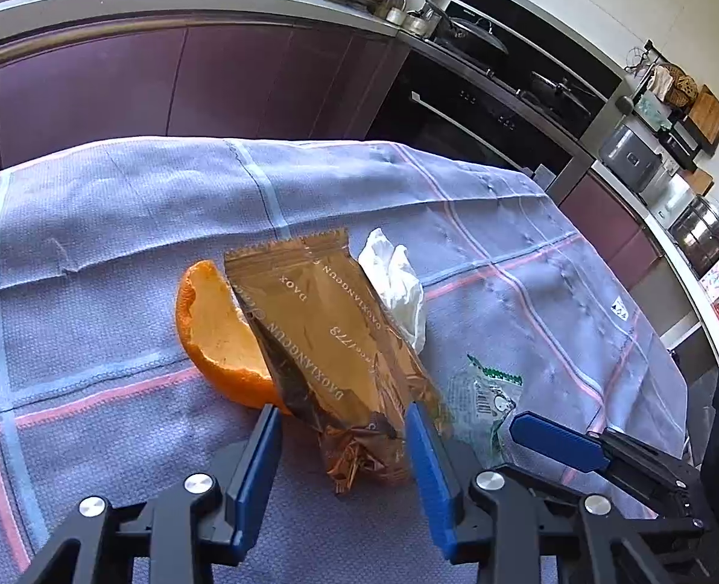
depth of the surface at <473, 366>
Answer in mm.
202 mm
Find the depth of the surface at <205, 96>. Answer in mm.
616 mm
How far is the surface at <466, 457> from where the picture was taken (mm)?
90 mm
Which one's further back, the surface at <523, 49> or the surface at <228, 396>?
the surface at <523, 49>
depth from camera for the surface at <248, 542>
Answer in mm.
65 mm
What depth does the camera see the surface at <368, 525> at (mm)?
120 mm
